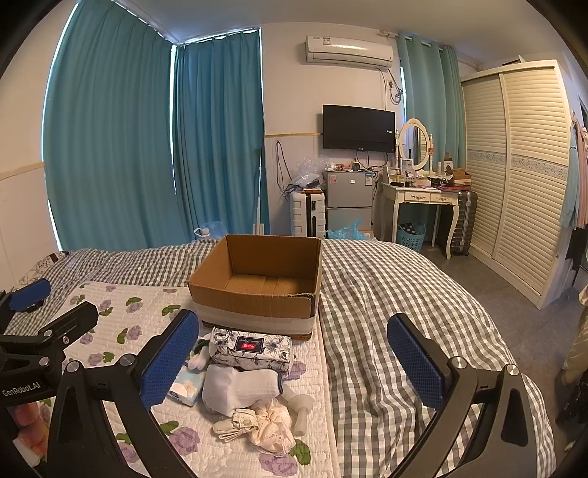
- Distance of the small red label from camera < 5 inches? Answer yes or no.
- No
- Estimate depth: the spot at (167, 346). (Unit: inches) Tell me briefly.
- Around 2.9 inches.
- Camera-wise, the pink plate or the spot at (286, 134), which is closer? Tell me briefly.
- No pink plate in view, so I can't say.
- Give a pixel on the bed, and its distance along the optical axis in inches.
- (386, 294), 17.3 inches
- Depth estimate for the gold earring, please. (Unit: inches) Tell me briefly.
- The camera can't see the gold earring from here.
